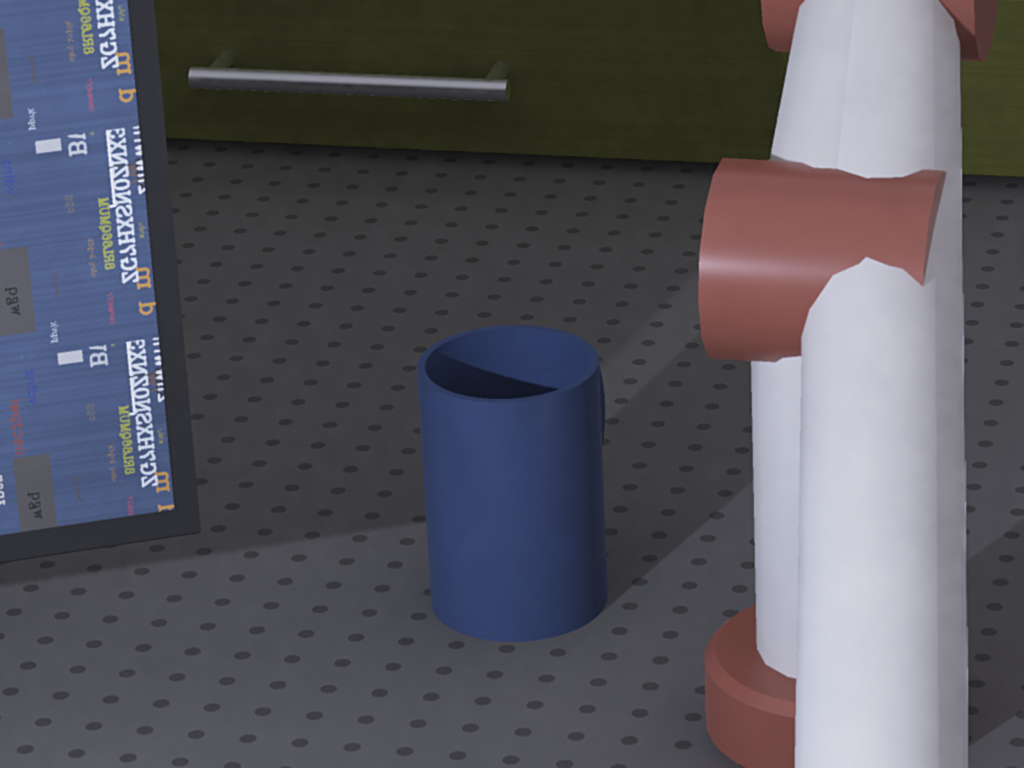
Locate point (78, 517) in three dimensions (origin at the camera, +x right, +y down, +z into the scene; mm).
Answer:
(-156, 48, 1390)

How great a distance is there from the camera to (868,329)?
1.302 m

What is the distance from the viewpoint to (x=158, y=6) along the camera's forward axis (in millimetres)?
1953

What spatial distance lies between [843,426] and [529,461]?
0.216m

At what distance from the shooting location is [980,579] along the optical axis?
1.537 meters

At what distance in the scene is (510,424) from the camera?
1467 millimetres

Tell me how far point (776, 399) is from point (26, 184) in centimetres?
27.2

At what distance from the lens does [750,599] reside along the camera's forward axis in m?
1.530

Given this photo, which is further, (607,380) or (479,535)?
(607,380)

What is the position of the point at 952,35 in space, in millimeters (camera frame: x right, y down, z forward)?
(158, -125, 1387)

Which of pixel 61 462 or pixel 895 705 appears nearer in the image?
pixel 895 705

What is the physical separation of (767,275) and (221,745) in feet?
0.941

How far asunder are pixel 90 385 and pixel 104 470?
0.112 feet

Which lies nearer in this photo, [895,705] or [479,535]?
[895,705]

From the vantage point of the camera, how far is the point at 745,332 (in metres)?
1.340

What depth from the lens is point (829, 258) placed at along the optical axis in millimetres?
1321

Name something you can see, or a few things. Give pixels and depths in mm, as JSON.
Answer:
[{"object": "mug", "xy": [514, 481], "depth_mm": 1478}]

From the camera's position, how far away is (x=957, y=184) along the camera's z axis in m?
1.356
